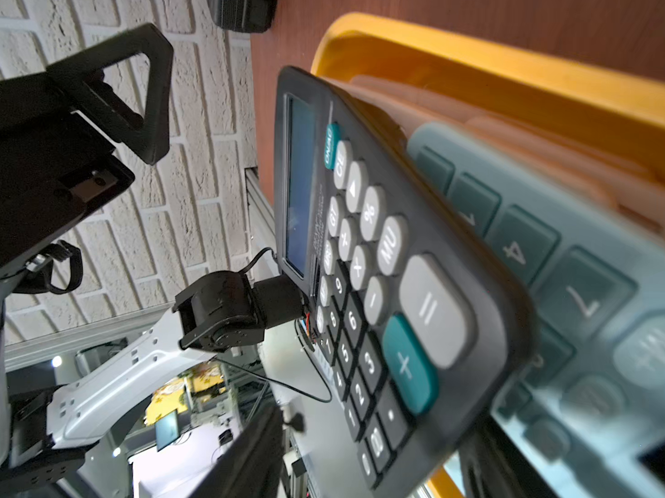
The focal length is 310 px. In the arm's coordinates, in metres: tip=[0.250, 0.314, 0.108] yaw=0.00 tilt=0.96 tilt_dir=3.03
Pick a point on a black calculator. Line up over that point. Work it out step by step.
Black calculator: at (404, 265)
Where the gripper would land: (442, 377)
Error right in the picture ≈ 0.002 m
Error up in the picture ≈ 0.048 m
Picture right, in the arm's axes = (cos(yaw), sin(yaw)) = (cos(0.00), sin(0.00)) = (1.000, 0.000)
Picture up, in the arm's axes = (-sin(yaw), cos(yaw)) = (0.000, 1.000)
Move = error right · picture right + error up · picture up = 0.002 · (1.000, 0.000) + 0.048 · (0.000, 1.000) = (0.002, 0.048) m
Target = tip + move = (0.250, 0.314) + (0.002, 0.048) = (0.252, 0.362) m
Distance to move = √(0.002² + 0.048²) = 0.048 m
Lined up already (within 0.02 m)? 0.048 ≥ 0.02, so no
